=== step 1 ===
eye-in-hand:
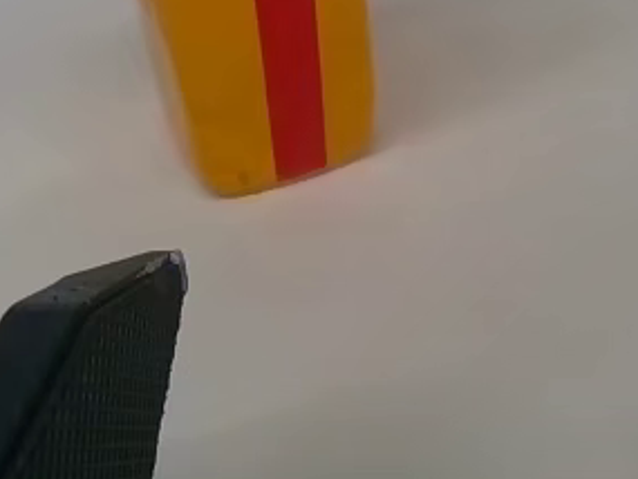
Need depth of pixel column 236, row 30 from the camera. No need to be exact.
approximately 18 cm
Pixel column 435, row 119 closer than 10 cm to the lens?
no
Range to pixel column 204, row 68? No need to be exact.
approximately 18 cm
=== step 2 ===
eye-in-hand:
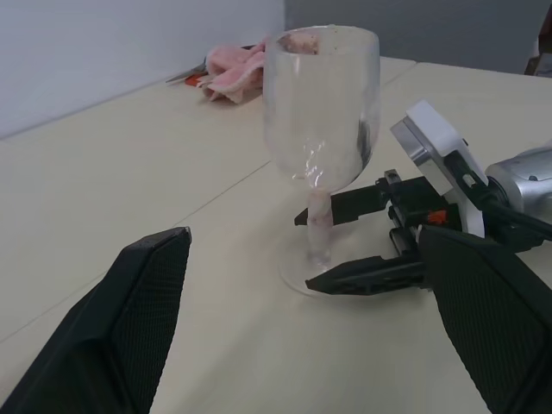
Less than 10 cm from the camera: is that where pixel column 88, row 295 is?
yes
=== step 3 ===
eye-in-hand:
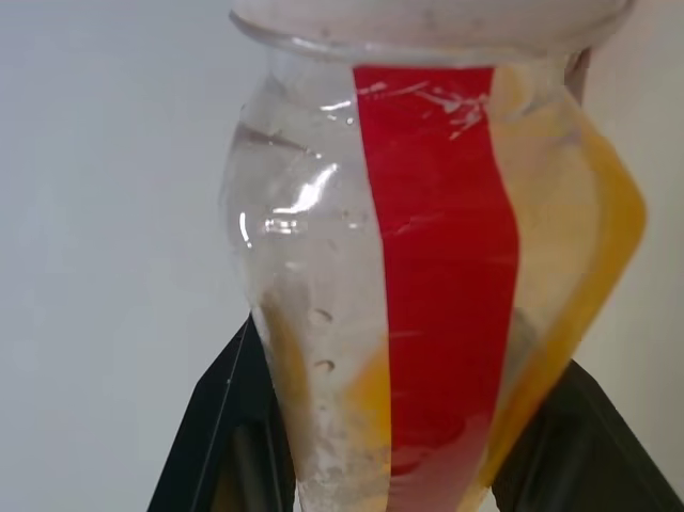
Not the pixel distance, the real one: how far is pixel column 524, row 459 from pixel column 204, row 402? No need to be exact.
approximately 5 cm
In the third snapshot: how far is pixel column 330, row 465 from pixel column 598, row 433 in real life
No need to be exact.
approximately 4 cm
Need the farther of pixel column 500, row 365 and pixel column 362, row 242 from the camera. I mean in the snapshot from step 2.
pixel column 362, row 242
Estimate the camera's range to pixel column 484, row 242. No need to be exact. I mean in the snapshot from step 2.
approximately 8 cm
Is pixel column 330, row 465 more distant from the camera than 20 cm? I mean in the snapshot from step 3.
no
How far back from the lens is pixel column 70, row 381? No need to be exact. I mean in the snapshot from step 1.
approximately 7 cm
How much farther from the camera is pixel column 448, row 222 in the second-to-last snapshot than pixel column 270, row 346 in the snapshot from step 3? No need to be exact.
15 cm
